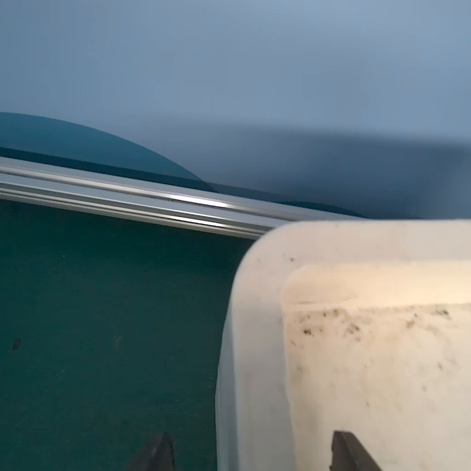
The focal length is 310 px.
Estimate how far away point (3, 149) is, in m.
0.340
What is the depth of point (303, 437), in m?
0.112
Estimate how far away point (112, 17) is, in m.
0.223
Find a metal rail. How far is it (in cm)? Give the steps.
Position in the image: (55, 193)
Edges: (80, 210), (86, 171)
Apparent size = √((86 - 80)² + (210 - 171)²) = 39 px
Physical size ≈ 3.9 cm
Distance = focal length × physical size / apparent size = 310 × 3.9 / 39 = 31.0 cm
